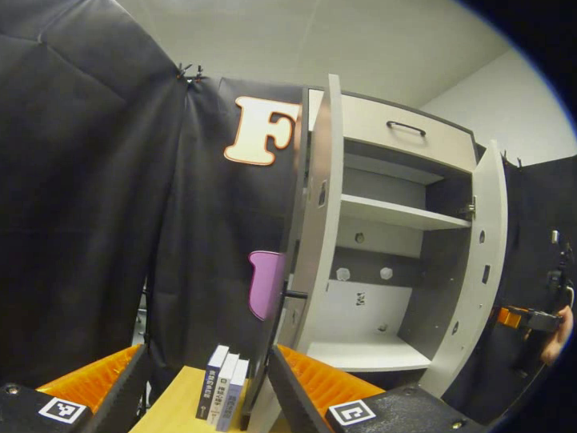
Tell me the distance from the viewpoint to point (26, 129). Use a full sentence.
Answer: Point (26, 129) is at a depth of 22.6 centimetres.
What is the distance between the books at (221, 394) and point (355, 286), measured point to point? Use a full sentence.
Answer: From the books at (221, 394) to point (355, 286) it is 53.7 centimetres.
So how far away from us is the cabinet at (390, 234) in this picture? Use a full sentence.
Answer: The scene depth at the cabinet at (390, 234) is 81.8 centimetres.
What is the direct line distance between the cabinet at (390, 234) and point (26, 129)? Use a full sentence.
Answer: The distance of the cabinet at (390, 234) from point (26, 129) is about 98.8 centimetres.
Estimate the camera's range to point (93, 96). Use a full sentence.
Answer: The image puts point (93, 96) at a depth of 37.1 centimetres.
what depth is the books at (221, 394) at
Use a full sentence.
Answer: The estimated depth of the books at (221, 394) from the camera is 47.4 centimetres.
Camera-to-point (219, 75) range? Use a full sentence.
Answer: The z-distance from the camera to point (219, 75) is 92.4 centimetres.
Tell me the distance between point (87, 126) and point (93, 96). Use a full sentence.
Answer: The direct distance between point (87, 126) and point (93, 96) works out to 8.6 centimetres.
